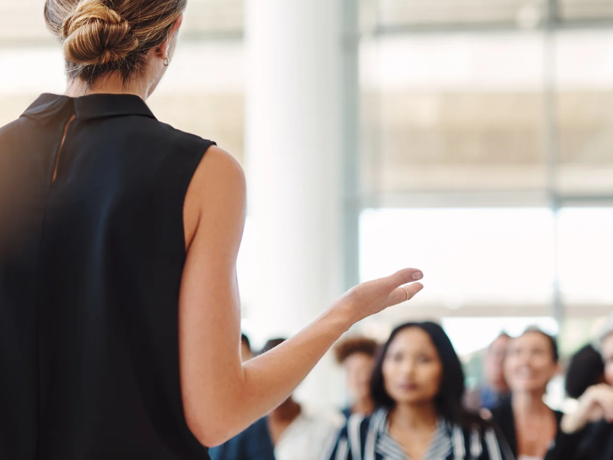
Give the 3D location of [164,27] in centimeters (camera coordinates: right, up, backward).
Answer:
(-15, 22, -98)

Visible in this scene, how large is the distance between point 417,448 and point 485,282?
3565mm

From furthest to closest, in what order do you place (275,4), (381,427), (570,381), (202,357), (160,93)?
1. (160,93)
2. (275,4)
3. (570,381)
4. (381,427)
5. (202,357)

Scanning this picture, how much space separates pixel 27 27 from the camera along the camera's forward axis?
24.7ft

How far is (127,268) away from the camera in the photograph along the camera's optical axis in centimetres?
88

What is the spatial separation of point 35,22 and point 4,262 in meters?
7.16

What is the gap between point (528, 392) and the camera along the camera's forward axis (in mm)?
4266

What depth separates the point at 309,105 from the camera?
6.36 meters

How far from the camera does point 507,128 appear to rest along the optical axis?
22.4ft

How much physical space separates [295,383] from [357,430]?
7.38ft

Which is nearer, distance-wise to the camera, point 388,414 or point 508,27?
point 388,414

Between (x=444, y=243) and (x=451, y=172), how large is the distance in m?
0.57

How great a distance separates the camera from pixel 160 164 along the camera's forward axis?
89 cm

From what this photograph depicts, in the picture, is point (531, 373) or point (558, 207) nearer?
point (531, 373)

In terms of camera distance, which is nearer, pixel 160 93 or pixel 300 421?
pixel 300 421

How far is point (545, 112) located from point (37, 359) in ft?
20.8

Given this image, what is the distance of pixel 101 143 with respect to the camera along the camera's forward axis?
3.03 ft

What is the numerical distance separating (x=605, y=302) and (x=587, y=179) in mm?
921

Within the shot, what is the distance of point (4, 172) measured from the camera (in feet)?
3.05

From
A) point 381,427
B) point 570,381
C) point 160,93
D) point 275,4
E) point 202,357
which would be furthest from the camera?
point 160,93

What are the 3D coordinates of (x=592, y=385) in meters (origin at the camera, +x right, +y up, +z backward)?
(1.27, -0.69, -3.97)

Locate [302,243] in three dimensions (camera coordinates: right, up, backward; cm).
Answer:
(-3, -9, -627)

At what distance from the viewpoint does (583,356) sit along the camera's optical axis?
403 cm
